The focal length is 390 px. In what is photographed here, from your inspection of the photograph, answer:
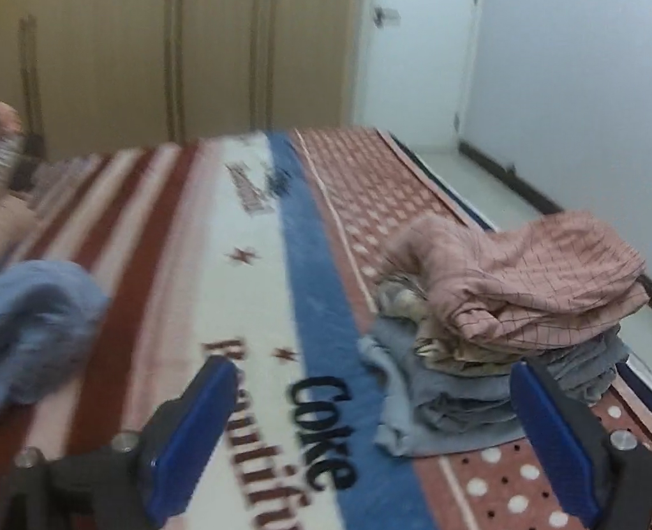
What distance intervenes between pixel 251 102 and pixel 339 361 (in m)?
1.681

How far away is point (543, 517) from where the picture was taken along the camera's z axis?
260mm

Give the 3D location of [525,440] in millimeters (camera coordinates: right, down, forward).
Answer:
(198, 184, 333)

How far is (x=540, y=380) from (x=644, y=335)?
159.1 centimetres

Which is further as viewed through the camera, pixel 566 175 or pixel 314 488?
pixel 566 175

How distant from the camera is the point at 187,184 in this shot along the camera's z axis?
87.0cm

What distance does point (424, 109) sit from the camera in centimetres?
259.0

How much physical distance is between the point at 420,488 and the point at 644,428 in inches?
10.96

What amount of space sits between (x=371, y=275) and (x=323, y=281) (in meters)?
0.075

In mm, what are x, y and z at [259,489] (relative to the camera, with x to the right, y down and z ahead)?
(-66, 205, 314)

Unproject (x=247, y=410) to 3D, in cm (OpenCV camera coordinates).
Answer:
(-8.7, 15.4, 39.2)

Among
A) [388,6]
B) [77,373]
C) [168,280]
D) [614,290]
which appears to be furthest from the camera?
[388,6]

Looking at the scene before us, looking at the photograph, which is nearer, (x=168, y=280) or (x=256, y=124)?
(x=168, y=280)

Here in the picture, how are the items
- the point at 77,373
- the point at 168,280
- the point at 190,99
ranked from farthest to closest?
the point at 190,99 → the point at 168,280 → the point at 77,373

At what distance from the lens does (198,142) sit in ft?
3.754

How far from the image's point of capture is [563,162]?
174.1 centimetres

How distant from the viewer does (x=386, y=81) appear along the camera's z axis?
241.5cm

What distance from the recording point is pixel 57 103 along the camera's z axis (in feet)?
4.959

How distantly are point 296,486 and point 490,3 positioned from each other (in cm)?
283.6

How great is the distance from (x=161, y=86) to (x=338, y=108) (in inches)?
36.34

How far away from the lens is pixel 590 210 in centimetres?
159.7

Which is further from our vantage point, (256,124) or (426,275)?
(256,124)

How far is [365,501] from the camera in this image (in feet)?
0.989
